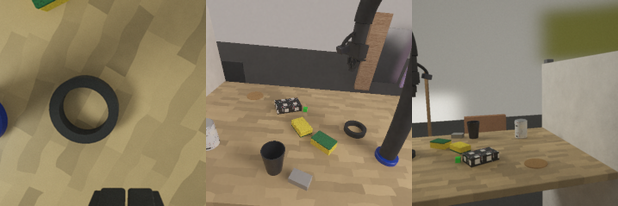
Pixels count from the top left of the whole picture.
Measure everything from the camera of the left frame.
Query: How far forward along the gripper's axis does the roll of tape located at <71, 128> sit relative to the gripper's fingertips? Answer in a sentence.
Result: The approach depth from the fingertips to the roll of tape located at <71, 128> is about 10.8 inches.
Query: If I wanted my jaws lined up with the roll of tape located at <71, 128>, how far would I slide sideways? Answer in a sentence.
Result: Centering the tool tip on the roll of tape located at <71, 128> calls for a sideways translation of 3.6 inches to the left.
